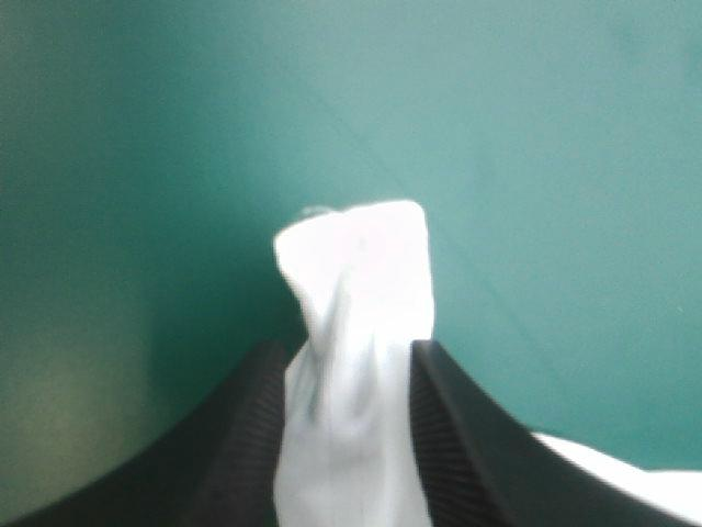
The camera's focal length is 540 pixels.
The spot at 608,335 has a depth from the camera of 16.3 cm.
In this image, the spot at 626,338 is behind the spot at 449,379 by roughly 6.6 cm.
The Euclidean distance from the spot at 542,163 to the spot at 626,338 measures 5.8 cm.
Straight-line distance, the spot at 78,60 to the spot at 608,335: 16.8 cm.
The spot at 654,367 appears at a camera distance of 16.4 cm.
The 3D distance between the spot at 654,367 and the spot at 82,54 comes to 18.5 cm.
